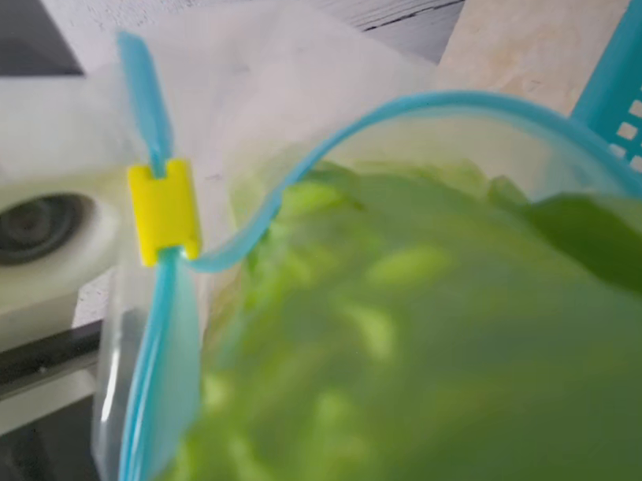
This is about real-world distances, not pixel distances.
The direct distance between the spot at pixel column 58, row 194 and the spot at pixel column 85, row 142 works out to 0.3 inches.
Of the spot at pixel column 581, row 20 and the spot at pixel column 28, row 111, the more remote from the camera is the spot at pixel column 581, row 20.
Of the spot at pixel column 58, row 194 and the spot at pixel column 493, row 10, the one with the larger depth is the spot at pixel column 493, row 10.
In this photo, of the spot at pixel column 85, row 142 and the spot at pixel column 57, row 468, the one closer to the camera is the spot at pixel column 85, row 142.
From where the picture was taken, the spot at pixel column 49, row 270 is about 3.3 inches away.
